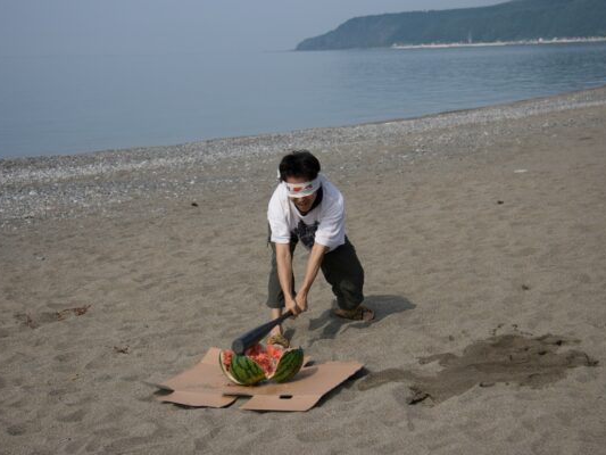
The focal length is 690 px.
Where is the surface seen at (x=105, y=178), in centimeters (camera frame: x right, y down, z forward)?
(-402, -101, 1399)

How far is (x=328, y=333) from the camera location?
5203 mm

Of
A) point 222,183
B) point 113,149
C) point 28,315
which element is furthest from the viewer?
point 113,149

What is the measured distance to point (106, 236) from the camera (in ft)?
28.6

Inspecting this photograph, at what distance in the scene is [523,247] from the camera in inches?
262

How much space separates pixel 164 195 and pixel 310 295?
5.85 m

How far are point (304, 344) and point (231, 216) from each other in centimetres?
451

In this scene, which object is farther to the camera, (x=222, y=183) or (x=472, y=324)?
(x=222, y=183)

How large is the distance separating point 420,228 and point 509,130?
917 centimetres

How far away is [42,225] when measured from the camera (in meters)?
9.52

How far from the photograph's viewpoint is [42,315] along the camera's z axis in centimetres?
597

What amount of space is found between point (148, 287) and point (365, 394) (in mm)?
3155

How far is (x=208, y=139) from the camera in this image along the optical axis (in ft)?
72.2

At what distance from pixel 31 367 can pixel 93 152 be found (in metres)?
15.4

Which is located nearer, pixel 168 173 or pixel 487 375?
pixel 487 375

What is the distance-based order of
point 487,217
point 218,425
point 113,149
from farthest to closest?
point 113,149 → point 487,217 → point 218,425

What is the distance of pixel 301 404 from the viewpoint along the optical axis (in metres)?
3.90

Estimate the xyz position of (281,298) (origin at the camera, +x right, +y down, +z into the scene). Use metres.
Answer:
(-0.16, 0.51, 5.00)

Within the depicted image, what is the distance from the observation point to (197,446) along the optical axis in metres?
3.60

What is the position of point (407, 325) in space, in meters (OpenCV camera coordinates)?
(0.77, 0.72, 5.10)

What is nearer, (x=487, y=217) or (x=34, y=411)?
(x=34, y=411)

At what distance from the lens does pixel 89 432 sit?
3.86 meters

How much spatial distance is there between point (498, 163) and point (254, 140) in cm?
1012
